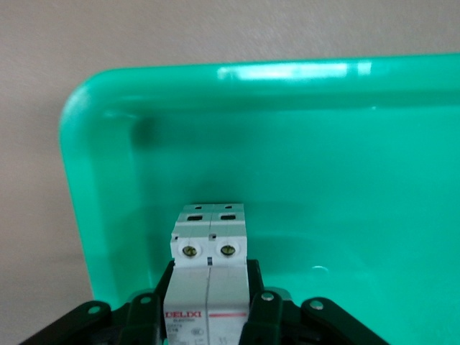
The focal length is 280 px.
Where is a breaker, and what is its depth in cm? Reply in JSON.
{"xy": [206, 298], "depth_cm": 11.9}
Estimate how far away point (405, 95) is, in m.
0.133
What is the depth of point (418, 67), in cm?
11.9
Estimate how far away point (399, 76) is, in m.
0.123
